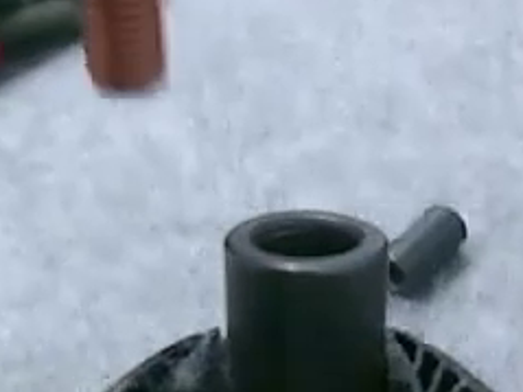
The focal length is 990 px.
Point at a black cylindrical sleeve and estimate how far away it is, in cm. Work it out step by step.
Position in the image: (305, 373)
Endpoints: (233, 377), (386, 377)
Size in pixels = 386 - 233 = 153 px
True size ≈ 1.8 cm
Depth = focal length · true size / size in pixels = 990 · 1.8 / 153 = 11.6 cm
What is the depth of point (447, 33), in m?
0.485
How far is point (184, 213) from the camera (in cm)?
38.7
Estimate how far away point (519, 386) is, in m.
0.293
